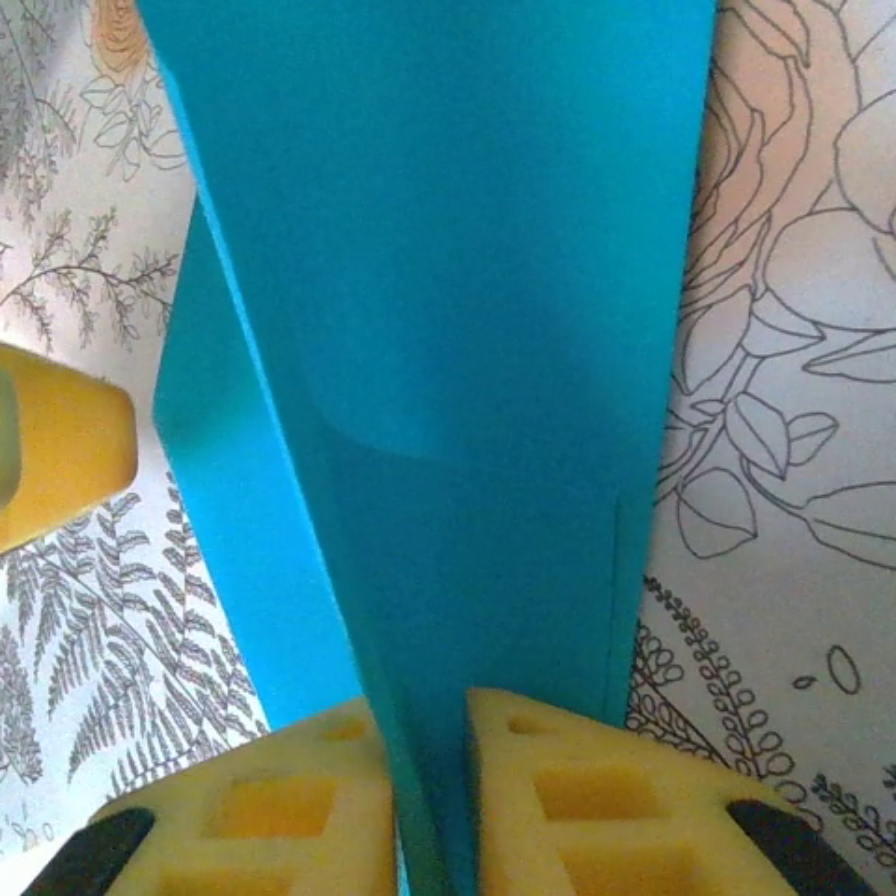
Estimate the distance from the fingertips to the sheet at (432, 794). Report lengths in centimetres.
Answer: It measures 1.3 centimeters.
